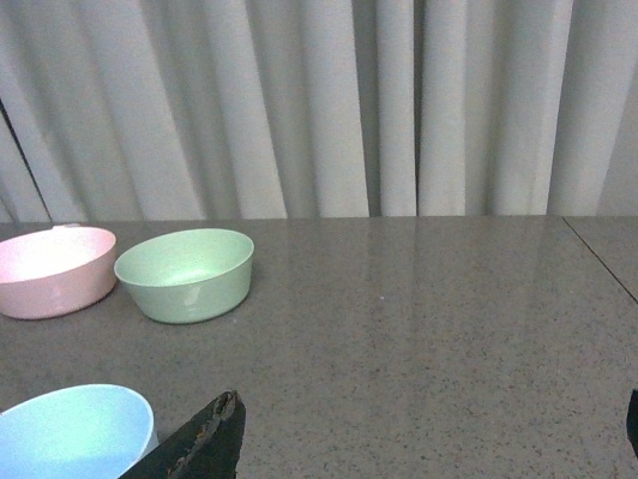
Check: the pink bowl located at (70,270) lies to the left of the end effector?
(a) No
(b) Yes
(b)

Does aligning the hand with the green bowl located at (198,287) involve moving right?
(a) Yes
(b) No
(b)

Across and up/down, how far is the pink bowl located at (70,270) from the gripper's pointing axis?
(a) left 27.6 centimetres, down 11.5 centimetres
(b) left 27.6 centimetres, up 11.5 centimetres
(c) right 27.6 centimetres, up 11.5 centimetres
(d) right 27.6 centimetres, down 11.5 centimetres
(a)

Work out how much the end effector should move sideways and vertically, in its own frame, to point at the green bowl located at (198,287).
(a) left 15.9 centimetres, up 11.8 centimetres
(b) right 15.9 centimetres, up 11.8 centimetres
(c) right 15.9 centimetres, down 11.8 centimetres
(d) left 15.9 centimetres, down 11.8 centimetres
(d)

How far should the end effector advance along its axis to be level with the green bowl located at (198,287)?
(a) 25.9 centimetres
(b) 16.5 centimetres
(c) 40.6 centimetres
(a)

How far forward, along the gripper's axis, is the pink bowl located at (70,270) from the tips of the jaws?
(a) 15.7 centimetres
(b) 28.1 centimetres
(b)

